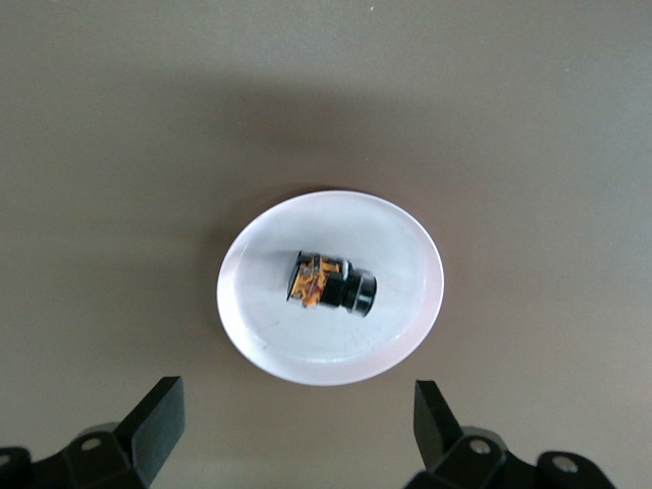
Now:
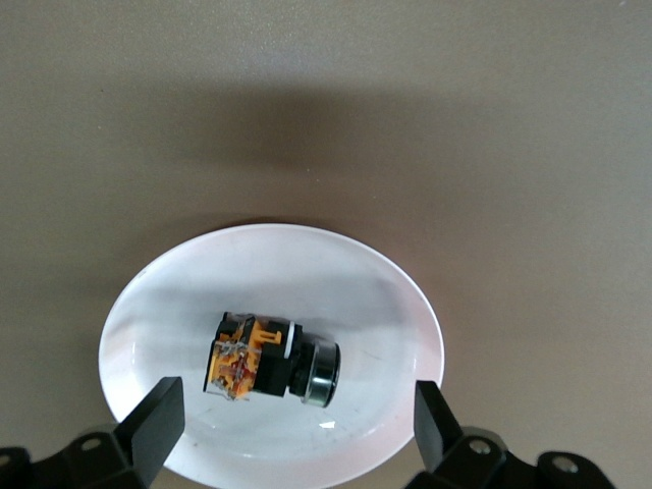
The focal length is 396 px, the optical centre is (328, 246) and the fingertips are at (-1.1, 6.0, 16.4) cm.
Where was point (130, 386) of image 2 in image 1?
[231, 300]
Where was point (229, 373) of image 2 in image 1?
[305, 289]
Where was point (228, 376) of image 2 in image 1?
[304, 291]
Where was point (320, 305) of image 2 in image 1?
[364, 249]
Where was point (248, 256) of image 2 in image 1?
[320, 213]
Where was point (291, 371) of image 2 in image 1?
[345, 290]
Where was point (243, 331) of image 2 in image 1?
[314, 262]
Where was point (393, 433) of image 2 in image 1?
[403, 345]
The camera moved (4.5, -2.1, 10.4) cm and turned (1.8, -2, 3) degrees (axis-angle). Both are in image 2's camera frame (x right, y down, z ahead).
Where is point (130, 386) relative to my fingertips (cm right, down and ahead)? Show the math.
In image 1: (231, 300)
Lens distortion: small
Corrected for the turn = (231, 300) rotated by (-1.8, 2, -3) degrees = (248, 317)
Disparity in x = 248 - 130 = 118 px
Pixels from centre = 248 - 328 = -80 px
Depth = (focal length * move right - pixels from centre * move ahead) / disparity = (396 * 4.5 - (-80) * 10.4) / 118 = (1782 - (-832)) / 118 = 2614 / 118 = 22.2 cm
Right of the camera ≈ -11.3 cm
Down from the camera ≈ 7.9 cm
From the fingertips = (right, down, depth) - fingertips = (-11.3, 7.9, 22.2) - (-1.1, 6.0, 16.4) = (-10.2, 1.9, 5.8) cm
Would the fingertips close on that exact spot? no
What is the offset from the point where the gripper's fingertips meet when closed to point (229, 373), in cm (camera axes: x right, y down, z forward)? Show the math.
In image 1: (305, 289)
Lens distortion: small
Corrected for the turn = (305, 289) rotated by (-1.8, 2, -3) degrees = (321, 302)
Disparity in x = 321 - 229 = 92 px
Pixels from centre = 321 - 328 = -7 px
Depth = (focal length * move right - pixels from centre * move ahead) / disparity = (396 * 4.5 - (-7) * 10.4) / 92 = (1782 - (-72.8)) / 92 = 1854.8 / 92 = 20.2 cm
Right of the camera = (x - centre x) * depth / focal length = (229 - 328) * 20.2 / 396 = -5.0 cm
Down from the camera = (y - centre y) * depth / focal length = (373 - 246) * 20.2 / 396 = 6.5 cm
From the fingertips = (right, down, depth) - fingertips = (-5.0, 6.5, 20.2) - (-1.1, 6.0, 16.4) = (-3.9, 0.5, 3.8) cm
Would the fingertips close on that exact spot? no
